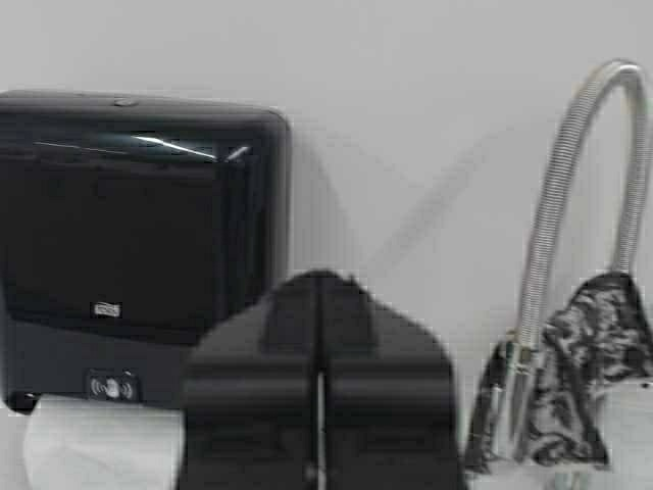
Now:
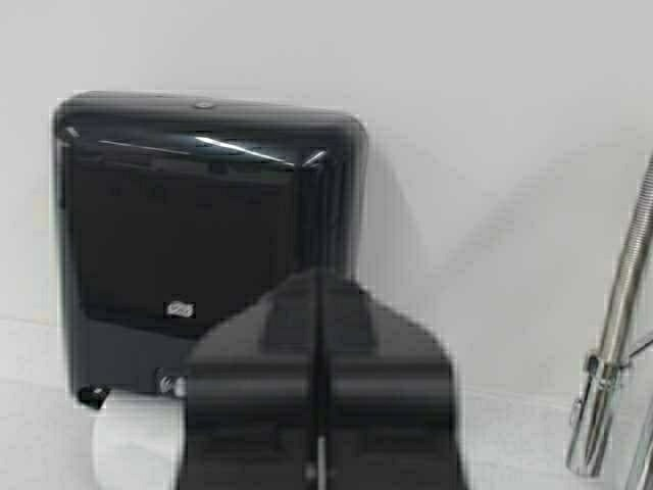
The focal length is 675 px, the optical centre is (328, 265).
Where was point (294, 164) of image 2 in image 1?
[219, 158]
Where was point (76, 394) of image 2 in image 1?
[10, 399]
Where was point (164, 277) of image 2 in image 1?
[91, 276]
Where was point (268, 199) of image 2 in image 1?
[192, 195]
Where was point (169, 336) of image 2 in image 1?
[99, 335]
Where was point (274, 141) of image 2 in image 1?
[196, 137]
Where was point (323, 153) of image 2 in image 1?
[248, 147]
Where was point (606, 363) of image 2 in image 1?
[523, 348]
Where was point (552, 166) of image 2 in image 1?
[475, 155]
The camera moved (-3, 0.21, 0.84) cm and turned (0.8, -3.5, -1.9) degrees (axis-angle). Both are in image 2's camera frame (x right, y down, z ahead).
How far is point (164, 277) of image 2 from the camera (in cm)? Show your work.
Match in image 1: (91, 276)
Lens distortion: small
With the camera's turn undone = (91, 276) rotated by (-0.8, 3.5, 1.9) degrees = (136, 278)
Shift in x = 136 - 164 = -28 px
Pixels from centre = 136 - 328 = -192 px
Depth = (focal length * move right - pixels from centre * move ahead) / shift = (675 * (-3) - (-192) * 0.84) / (-28) = (-2025 - (-161.28)) / (-28) = -1863.72 / (-28) = 66.6 cm
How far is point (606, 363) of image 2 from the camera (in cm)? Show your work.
Match in image 1: (523, 348)
Lens distortion: small
With the camera's turn undone = (523, 348) rotated by (-0.8, 3.5, 1.9) degrees = (566, 367)
Shift in x = 566 - 606 = -40 px
Pixels from centre = 566 - 328 = 238 px
Depth = (focal length * move right - pixels from centre * move ahead) / shift = (675 * (-3) - 238 * 0.84) / (-40) = (-2025 - 199.92) / (-40) = -2224.92 / (-40) = 55.6 cm
